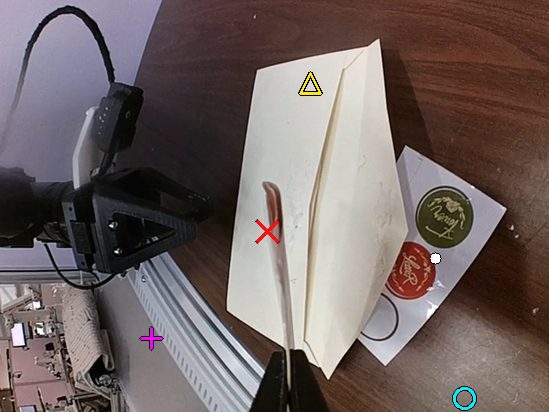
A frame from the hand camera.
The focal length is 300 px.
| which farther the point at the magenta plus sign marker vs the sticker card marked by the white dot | The point at the magenta plus sign marker. |
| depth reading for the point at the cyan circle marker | 121 millimetres. |
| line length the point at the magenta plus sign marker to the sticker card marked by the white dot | 417 millimetres. |
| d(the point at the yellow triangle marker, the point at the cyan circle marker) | 228 millimetres. |
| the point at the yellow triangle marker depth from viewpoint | 207 millimetres. |
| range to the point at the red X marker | 231 millimetres. |
